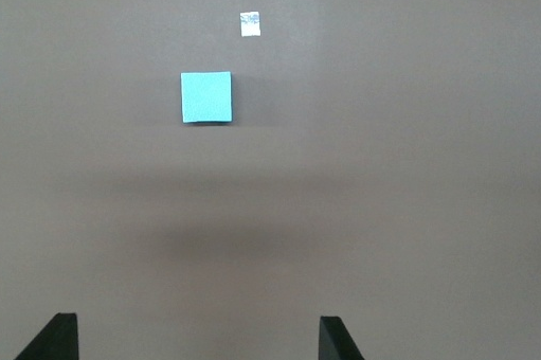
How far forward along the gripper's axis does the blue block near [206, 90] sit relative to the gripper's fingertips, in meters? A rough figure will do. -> About 0.36 meters.
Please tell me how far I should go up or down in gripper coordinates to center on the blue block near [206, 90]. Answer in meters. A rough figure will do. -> Up: 0.13 meters.
